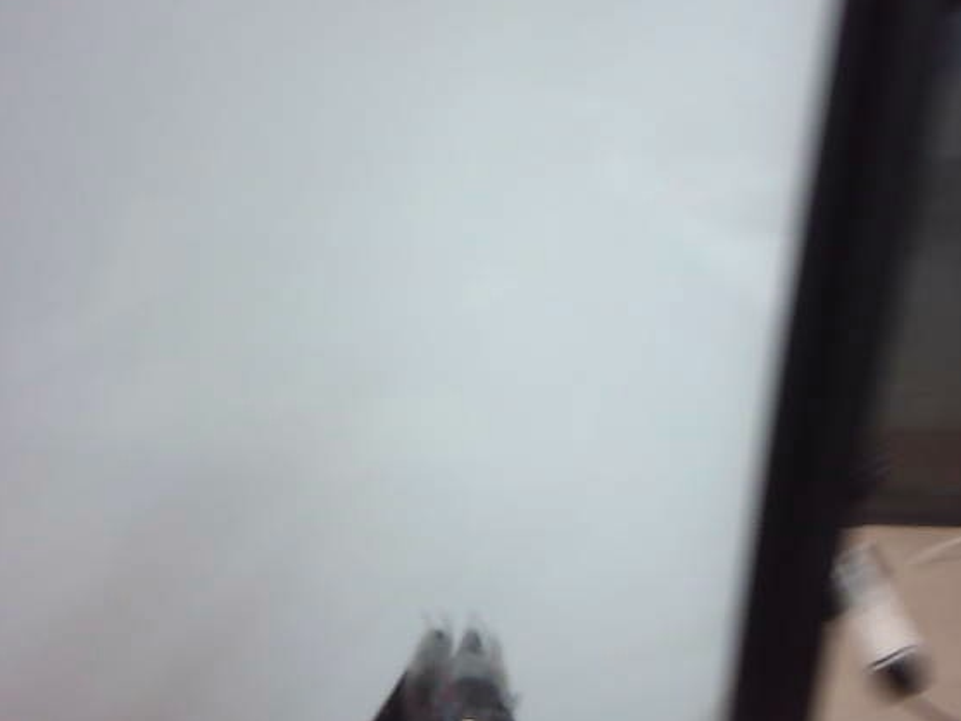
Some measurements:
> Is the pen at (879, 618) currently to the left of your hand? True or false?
False
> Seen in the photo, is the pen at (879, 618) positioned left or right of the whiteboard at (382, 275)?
right
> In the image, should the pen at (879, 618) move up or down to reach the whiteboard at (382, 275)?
up
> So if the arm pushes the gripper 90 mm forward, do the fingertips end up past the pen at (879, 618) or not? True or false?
False
